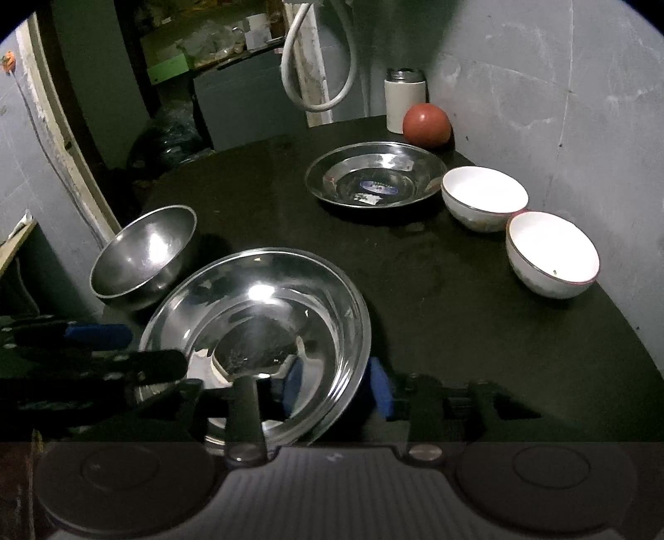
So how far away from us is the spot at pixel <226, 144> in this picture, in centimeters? 101.3 centimeters
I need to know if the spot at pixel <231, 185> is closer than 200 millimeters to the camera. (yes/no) no
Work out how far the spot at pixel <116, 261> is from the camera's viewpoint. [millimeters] 262 millimeters
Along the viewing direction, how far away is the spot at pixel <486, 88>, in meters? 0.277 meters
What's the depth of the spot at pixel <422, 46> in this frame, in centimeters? 35.1 centimeters
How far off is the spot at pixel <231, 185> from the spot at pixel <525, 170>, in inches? 14.7 inches
